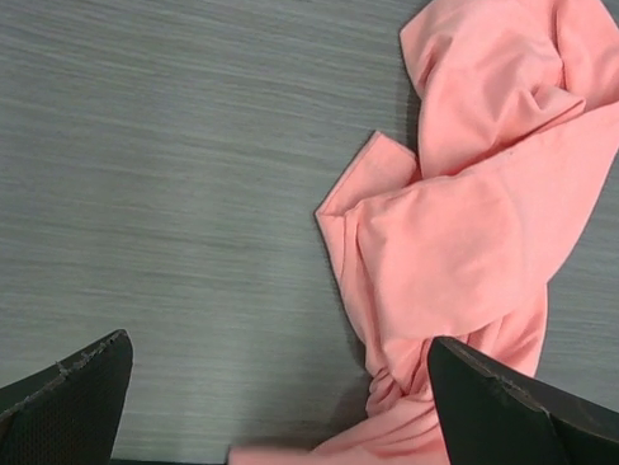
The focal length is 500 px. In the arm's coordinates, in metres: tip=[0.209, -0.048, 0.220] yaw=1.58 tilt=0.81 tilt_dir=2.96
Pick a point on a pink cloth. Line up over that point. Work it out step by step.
Pink cloth: pixel (448, 239)
Spot straight below the gripper: (230, 281)
Gap right in the image ≈ 0.144 m
Gap up in the image ≈ 0.030 m
Image right, in the arm's axes = (cos(yaw), sin(yaw)) = (cos(1.58), sin(1.58)) = (-0.009, 1.000)
Image up, in the arm's axes = (-sin(yaw), cos(yaw)) = (-1.000, -0.009)
Move = gap right * image right + gap up * image up = 0.144 * (-0.009, 1.000) + 0.030 * (-1.000, -0.009) = (-0.031, 0.144) m
New position = tip + move = (0.209, -0.048) + (-0.031, 0.144) = (0.178, 0.096) m
Distance to move = sqrt((-0.031)^2 + 0.144^2) = 0.147 m
Lined up before the move (within 0.02 m)? 0.147 >= 0.02, so no
